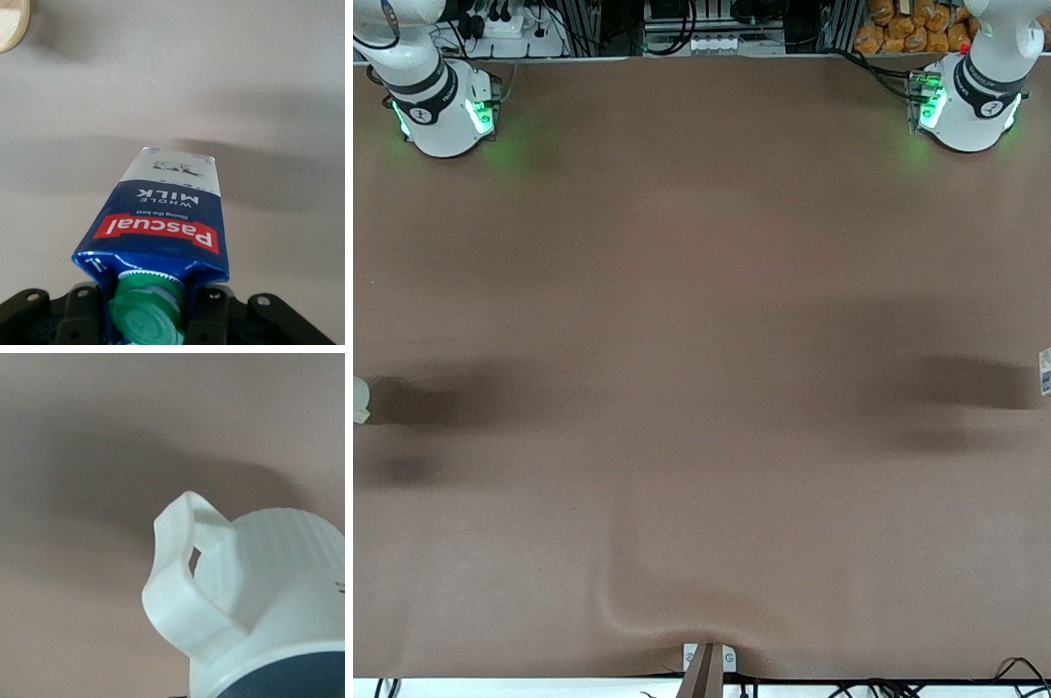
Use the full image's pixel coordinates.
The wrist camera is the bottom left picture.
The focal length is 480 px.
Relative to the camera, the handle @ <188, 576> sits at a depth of 15 cm.
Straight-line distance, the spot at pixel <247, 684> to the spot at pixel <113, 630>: 17 cm.
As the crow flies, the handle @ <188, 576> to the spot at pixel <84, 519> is 17 cm.
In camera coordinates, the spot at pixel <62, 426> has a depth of 28 cm.
